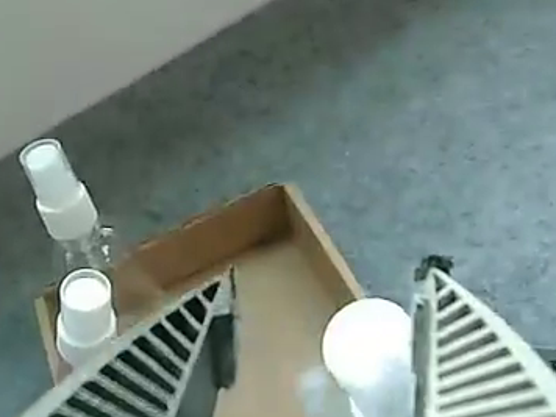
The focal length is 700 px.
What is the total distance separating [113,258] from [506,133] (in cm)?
25.9

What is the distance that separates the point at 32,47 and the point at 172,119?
0.11m

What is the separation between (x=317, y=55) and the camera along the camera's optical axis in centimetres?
51.7

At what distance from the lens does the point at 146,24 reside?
510mm

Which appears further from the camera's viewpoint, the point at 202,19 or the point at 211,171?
the point at 202,19

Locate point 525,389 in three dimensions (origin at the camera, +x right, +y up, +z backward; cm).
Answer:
(3.2, -2.4, -9.4)

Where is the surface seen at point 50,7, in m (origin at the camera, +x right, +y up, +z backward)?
(-0.150, 0.133, -0.458)

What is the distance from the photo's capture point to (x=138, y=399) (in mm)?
99

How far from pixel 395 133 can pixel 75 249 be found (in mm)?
229

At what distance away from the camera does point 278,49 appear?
52.8 centimetres

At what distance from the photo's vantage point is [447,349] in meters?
0.10

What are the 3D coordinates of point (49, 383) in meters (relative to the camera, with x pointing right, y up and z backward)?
(-0.126, -0.096, -0.387)

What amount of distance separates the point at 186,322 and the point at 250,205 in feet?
0.91

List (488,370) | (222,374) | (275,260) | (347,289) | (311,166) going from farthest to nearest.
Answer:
(311,166), (275,260), (347,289), (222,374), (488,370)

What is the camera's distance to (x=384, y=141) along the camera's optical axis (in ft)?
1.50

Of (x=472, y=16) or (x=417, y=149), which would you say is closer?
(x=417, y=149)

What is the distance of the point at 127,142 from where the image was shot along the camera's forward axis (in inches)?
19.36

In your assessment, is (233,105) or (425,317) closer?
(425,317)

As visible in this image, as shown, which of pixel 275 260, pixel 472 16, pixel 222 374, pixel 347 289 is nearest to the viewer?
pixel 222 374

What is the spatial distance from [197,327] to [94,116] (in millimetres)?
425

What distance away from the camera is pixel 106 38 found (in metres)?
0.50

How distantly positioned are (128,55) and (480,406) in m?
0.47

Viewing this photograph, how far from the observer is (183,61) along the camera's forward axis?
536 mm
